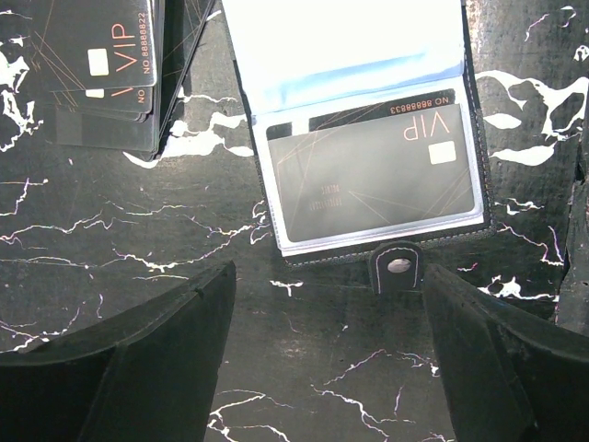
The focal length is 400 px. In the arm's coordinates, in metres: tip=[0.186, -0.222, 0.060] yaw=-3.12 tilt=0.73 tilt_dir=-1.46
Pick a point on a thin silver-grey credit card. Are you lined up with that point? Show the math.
Thin silver-grey credit card: pixel (374, 172)
Spot straight below the gripper: (334, 251)
Gap right in the image: about 0.018 m
Gap up in the image: about 0.037 m
Image right, in the arm's axes = (cos(yaw), sin(yaw)) = (cos(-3.12), sin(-3.12)) = (-1.000, -0.022)
Image up, in the arm's axes = (-sin(yaw), cos(yaw)) = (0.022, -1.000)
Move = gap right * image right + gap up * image up = 0.018 * (-1.000, -0.022) + 0.037 * (0.022, -1.000) = (-0.017, -0.037) m
Goal = tip + move = (0.186, -0.222) + (-0.017, -0.037) = (0.169, -0.259) m
Distance to move = sqrt((-0.017)^2 + (-0.037)^2) = 0.041 m
Lined up (within 0.02 m)? 0.041 >= 0.02, so no
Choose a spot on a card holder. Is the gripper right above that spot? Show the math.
Card holder: pixel (371, 147)
Spot straight below the gripper: (334, 251)
Gap right in the image: about 0.016 m
Gap up in the image: about 0.048 m
Image right, in the arm's axes = (cos(yaw), sin(yaw)) = (cos(-3.12), sin(-3.12)) = (-1.000, -0.022)
Image up, in the arm's axes = (-sin(yaw), cos(yaw)) = (0.022, -1.000)
Move = gap right * image right + gap up * image up = 0.016 * (-1.000, -0.022) + 0.048 * (0.022, -1.000) = (-0.015, -0.048) m
Goal = tip + move = (0.186, -0.222) + (-0.015, -0.048) = (0.171, -0.270) m
Distance to move = sqrt((-0.015)^2 + (-0.048)^2) = 0.050 m
Lined up (within 0.02 m)? 0.050 >= 0.02, so no
